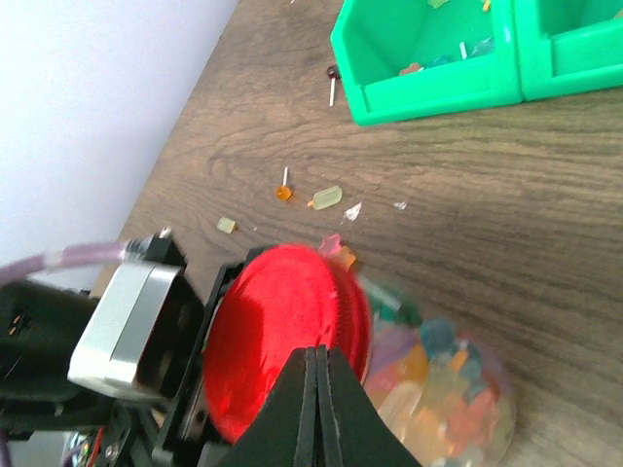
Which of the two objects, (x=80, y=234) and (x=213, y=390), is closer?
(x=213, y=390)

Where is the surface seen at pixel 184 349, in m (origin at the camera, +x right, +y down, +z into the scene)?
(-0.054, 0.050, 0.163)

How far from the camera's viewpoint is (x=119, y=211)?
705 millimetres

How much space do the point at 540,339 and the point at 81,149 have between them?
0.713m

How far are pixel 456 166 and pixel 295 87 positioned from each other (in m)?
0.252

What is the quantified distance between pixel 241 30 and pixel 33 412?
609mm

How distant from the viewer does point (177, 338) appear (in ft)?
0.497

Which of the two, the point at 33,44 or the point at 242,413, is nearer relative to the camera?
the point at 242,413

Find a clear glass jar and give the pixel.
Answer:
(443, 384)

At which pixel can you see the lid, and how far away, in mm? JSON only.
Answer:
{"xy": [277, 341], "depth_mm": 125}

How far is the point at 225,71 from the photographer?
613 mm

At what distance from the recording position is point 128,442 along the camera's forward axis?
38.1 centimetres

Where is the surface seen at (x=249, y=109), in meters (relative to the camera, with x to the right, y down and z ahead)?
(-0.079, -0.163, 0.499)

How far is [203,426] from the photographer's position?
0.548 feet

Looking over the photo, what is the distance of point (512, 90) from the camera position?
205mm

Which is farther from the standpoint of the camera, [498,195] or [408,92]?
[408,92]

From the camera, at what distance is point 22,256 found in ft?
2.054

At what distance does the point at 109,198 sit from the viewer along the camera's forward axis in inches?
27.17

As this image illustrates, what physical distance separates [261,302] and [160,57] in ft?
2.320
